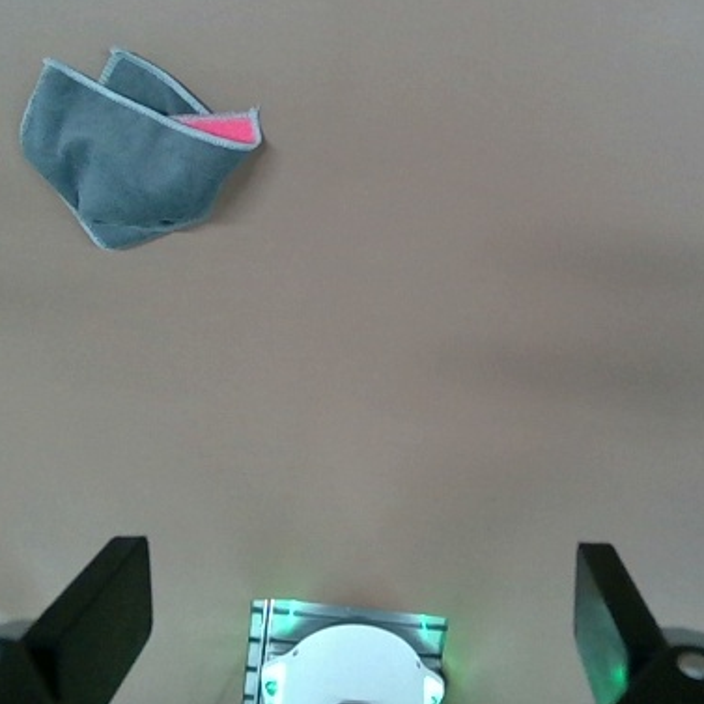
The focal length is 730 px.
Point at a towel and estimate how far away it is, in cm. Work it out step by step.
Pixel: (127, 148)
Edges: (27, 108), (215, 196)
Apparent span = sqrt((215 - 27)^2 + (196 - 108)^2) = 208 px
Physical span ≈ 16.0 cm
Distance = focal length * physical span / apparent span = 730 * 16.0 / 208 = 56.2 cm
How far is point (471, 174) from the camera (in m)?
0.577
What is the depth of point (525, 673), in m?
0.754
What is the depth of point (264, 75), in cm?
54.8
